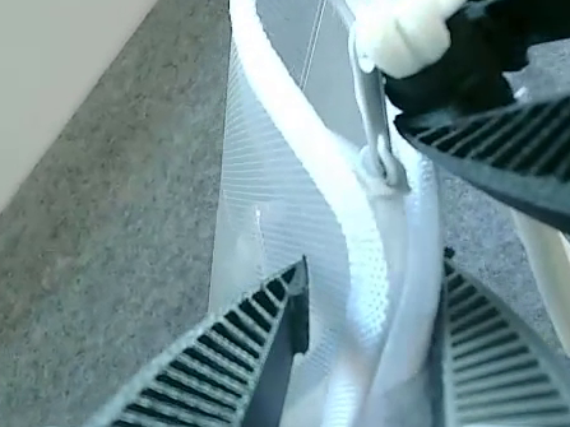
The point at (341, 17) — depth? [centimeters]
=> approximately 17.7 cm
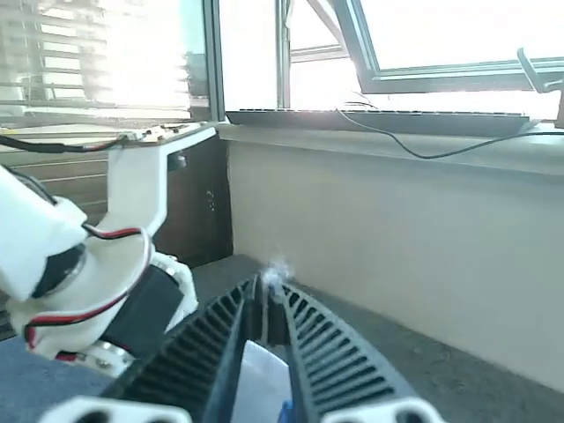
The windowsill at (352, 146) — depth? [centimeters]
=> approximately 51.7 cm
